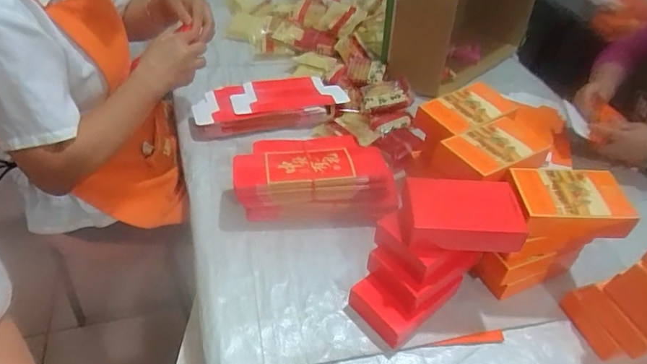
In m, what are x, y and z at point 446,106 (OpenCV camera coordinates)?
(0.227, -0.139, 0.818)

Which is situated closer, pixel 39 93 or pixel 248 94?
pixel 39 93

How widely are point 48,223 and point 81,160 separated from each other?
0.861ft

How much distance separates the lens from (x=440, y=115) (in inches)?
31.35

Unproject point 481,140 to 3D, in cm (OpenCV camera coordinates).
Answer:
(26.6, -7.0, 75.0)

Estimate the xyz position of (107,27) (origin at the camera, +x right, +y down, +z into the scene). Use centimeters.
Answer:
(-42.1, -30.2, 84.9)

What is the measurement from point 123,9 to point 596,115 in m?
1.090

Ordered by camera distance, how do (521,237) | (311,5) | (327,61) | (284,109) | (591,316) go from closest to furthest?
(521,237)
(591,316)
(284,109)
(327,61)
(311,5)

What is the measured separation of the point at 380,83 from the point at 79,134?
685 millimetres

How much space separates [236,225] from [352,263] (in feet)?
0.743

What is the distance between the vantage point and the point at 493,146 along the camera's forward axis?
736mm

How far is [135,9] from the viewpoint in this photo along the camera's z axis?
39.59 inches

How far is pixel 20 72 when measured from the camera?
635 mm

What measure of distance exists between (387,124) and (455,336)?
518mm

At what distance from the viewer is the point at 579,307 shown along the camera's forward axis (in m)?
0.714

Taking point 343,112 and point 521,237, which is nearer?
point 521,237

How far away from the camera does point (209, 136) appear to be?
1003 millimetres

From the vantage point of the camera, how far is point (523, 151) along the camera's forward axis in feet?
2.438

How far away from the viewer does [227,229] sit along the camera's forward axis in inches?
31.96

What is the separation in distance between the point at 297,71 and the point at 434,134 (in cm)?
55.8

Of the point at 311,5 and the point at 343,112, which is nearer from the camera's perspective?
the point at 343,112

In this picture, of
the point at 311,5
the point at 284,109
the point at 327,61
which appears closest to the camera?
the point at 284,109

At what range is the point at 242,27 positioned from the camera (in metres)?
1.391
